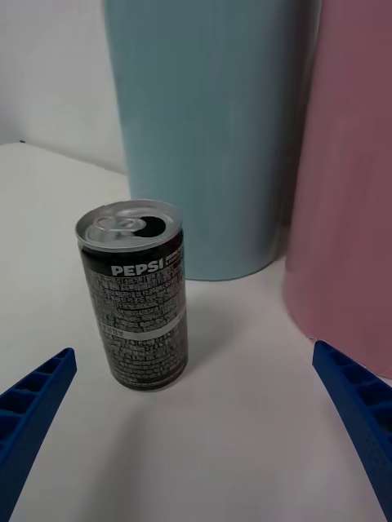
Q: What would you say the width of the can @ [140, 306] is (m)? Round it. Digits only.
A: 0.05
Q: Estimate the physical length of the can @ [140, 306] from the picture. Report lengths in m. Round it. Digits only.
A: 0.11
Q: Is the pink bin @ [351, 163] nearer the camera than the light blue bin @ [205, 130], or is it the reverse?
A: pink bin
